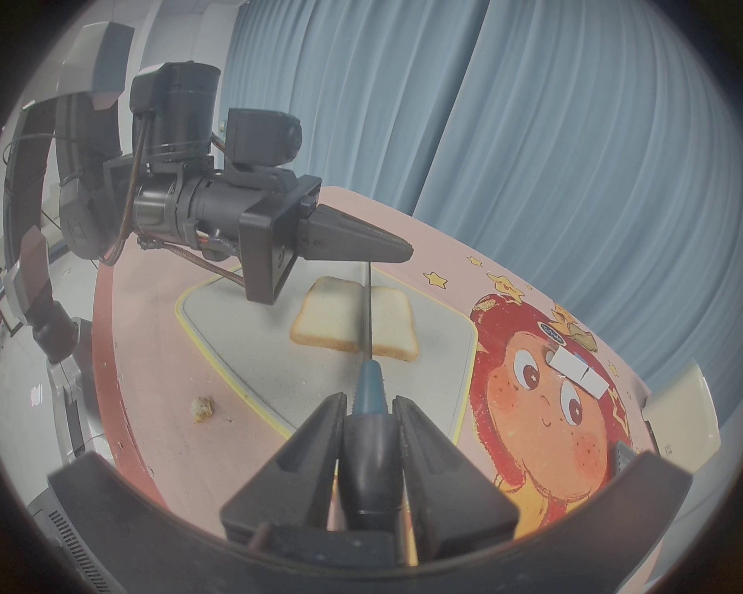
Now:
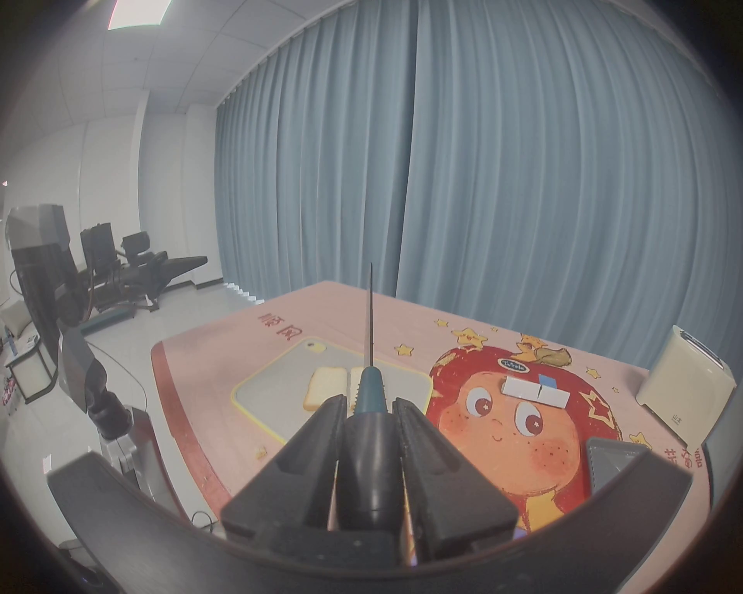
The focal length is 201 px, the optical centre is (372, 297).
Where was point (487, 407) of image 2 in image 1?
[534, 379]
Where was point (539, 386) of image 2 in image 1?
[583, 366]
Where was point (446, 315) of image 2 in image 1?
[478, 255]
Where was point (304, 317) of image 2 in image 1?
hidden
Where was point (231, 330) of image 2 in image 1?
hidden
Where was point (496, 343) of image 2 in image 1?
[533, 303]
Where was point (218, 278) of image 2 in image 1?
hidden
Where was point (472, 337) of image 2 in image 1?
[509, 287]
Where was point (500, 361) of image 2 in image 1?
[540, 324]
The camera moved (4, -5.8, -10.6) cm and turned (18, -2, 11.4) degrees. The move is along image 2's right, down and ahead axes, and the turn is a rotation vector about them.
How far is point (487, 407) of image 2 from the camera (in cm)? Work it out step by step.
Same point in image 1: (534, 379)
Lens distortion: too large to triangulate
Depth: about 24.6 cm
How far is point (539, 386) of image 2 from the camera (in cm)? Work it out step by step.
Same point in image 1: (583, 366)
Lens distortion: too large to triangulate
Depth: about 24.1 cm
